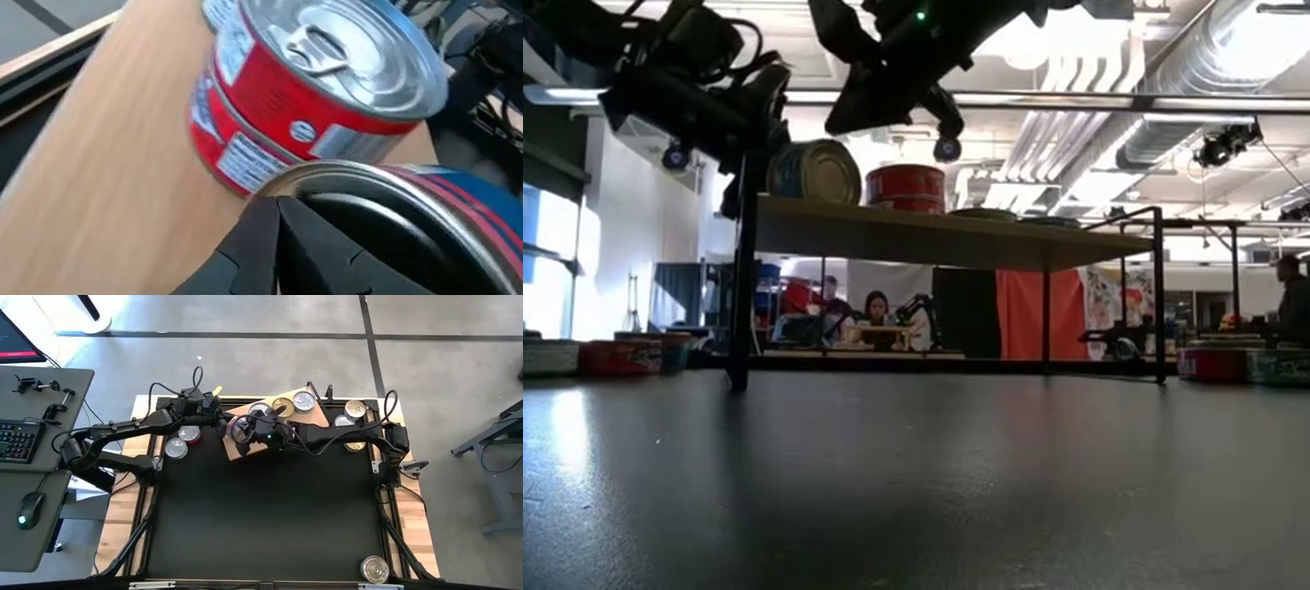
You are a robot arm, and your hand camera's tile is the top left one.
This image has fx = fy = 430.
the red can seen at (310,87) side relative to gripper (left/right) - right
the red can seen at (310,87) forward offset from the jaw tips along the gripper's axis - 3.4 cm
